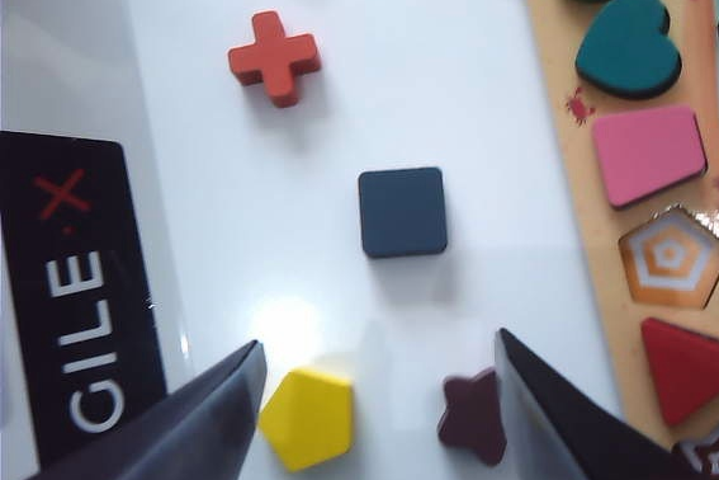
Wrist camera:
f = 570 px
Input: Looking at the cube near (402,213), how wide is it? (Unit: cm)
Output: 3.5 centimetres
